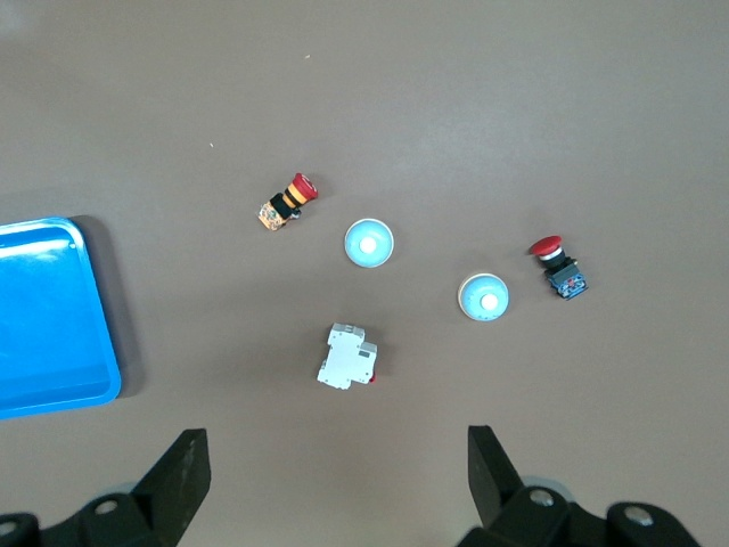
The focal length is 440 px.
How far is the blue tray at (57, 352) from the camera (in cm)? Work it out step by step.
Actual size ≈ 26.2 cm
Opposite edges: (35, 221), (61, 409)
Apparent size = √((61 - 35)² + (409 - 221)²) = 190 px
Distance = focal length · actual size / apparent size = 440 · 26.2 / 190 = 60.7 cm
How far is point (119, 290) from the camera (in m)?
0.61
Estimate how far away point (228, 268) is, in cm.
59.9
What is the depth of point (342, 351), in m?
0.57
